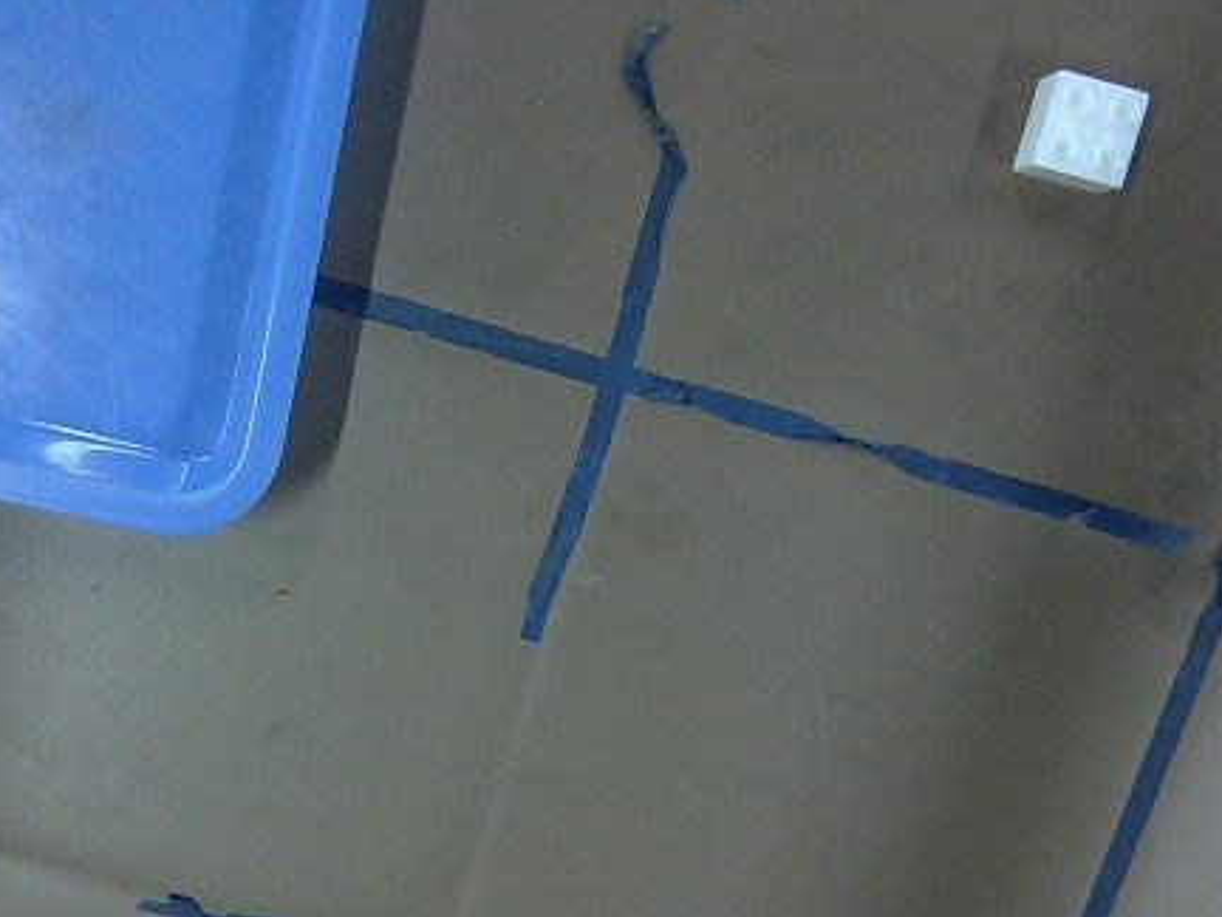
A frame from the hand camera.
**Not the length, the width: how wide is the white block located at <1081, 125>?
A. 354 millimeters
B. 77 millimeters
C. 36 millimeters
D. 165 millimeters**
C.

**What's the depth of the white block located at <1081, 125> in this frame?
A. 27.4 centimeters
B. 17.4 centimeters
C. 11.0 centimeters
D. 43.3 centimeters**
D.

